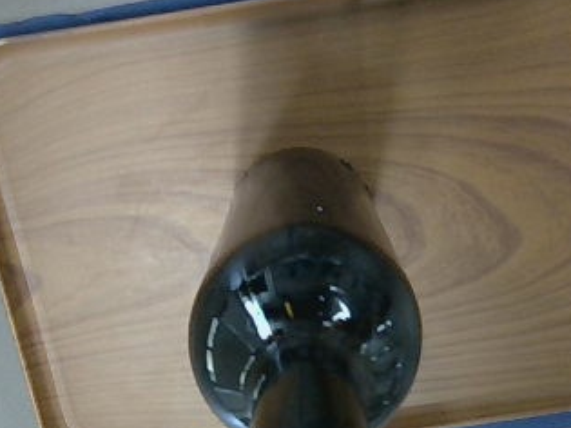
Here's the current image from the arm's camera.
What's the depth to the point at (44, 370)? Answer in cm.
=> ~42.6 centimetres.
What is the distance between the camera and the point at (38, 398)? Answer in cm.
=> ~42.8 centimetres.
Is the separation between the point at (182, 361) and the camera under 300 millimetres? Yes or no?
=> No.
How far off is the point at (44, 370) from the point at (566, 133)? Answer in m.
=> ~0.282 metres.
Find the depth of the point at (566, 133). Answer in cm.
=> ~39.2 centimetres.
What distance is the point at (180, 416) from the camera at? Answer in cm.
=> ~43.6 centimetres.
